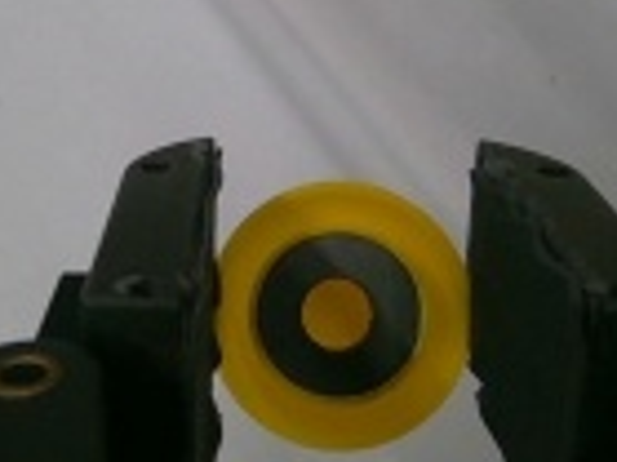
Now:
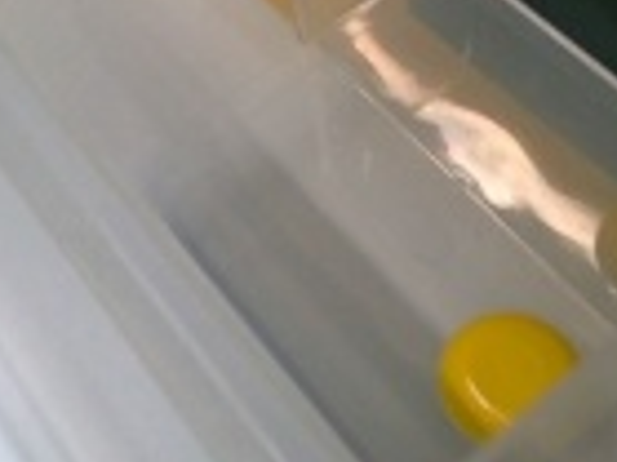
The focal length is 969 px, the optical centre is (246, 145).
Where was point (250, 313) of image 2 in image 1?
out of view
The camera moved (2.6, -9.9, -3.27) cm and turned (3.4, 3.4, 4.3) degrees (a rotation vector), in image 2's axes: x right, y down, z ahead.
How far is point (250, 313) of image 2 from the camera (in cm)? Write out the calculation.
In image 1: out of view, so can't triangulate
Depth ≈ 24.1 cm
